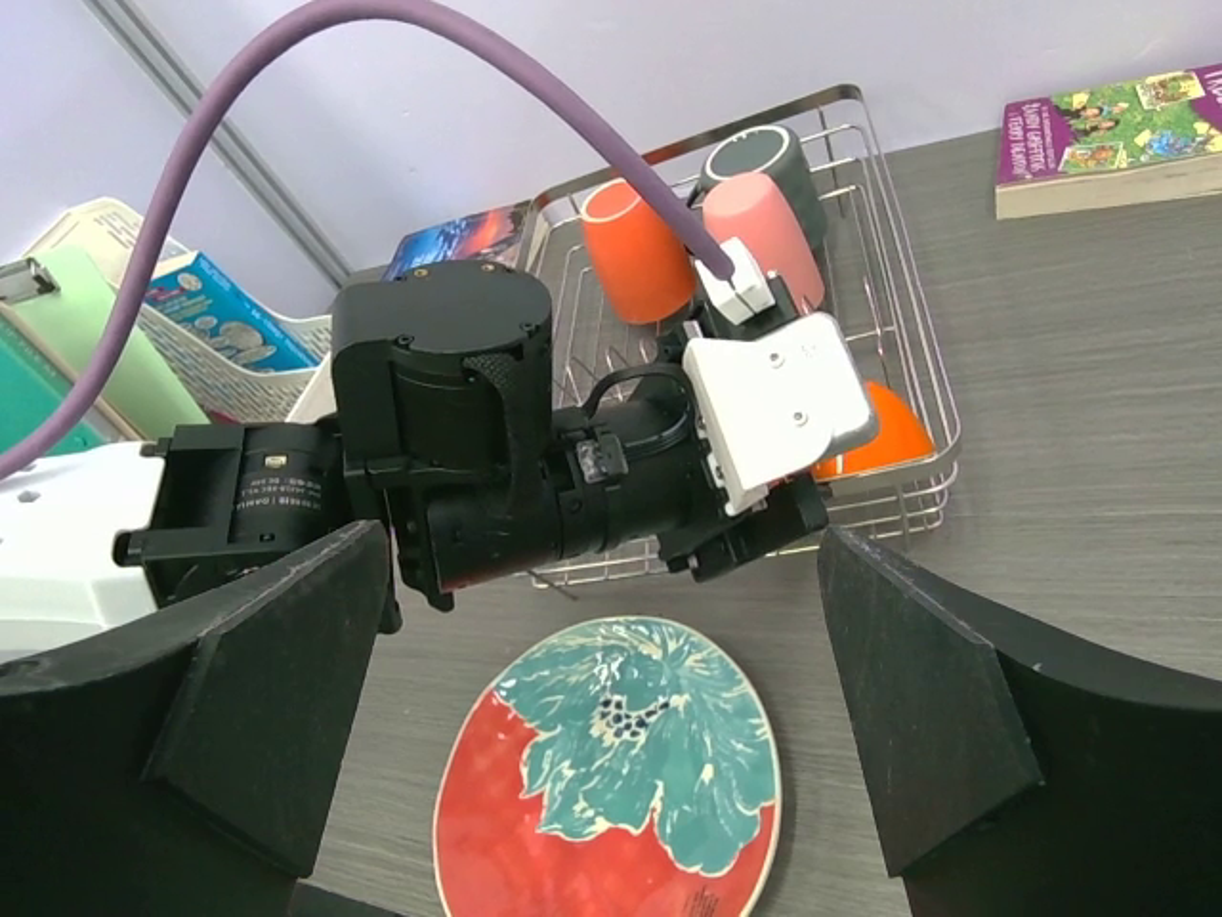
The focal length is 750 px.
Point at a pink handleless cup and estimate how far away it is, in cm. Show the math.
Position in the image: (749, 209)
Edges: (717, 183), (824, 290)
Size in the image = sqrt((824 - 717)^2 + (290 - 183)^2) = 151 px
Actual size ≈ 11.2 cm
Depth = focal length * actual size / size in the image = 750 * 11.2 / 151 = 55.6 cm
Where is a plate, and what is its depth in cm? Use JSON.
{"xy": [613, 778], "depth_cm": 44.3}
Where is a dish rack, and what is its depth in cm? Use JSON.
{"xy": [875, 297], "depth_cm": 60.7}
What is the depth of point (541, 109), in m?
0.784
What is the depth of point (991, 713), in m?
0.081
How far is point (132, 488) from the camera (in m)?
0.249
